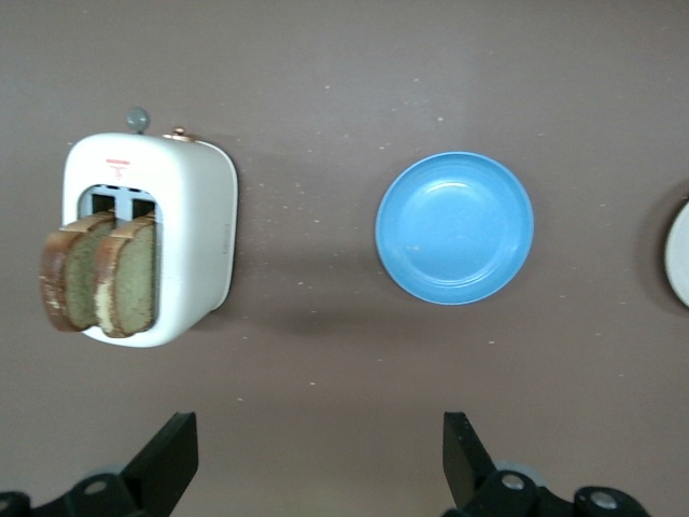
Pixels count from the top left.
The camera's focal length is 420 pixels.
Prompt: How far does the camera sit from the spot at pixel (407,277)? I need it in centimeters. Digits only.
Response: 56.4

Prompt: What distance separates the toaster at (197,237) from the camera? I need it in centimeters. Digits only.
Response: 44.3

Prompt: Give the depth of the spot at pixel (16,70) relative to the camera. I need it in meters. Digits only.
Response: 0.543

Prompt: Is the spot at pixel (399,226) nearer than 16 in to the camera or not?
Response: No.

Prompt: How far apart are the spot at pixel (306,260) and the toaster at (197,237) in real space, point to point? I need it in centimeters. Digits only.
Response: 17.2

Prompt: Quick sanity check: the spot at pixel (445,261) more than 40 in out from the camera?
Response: No.

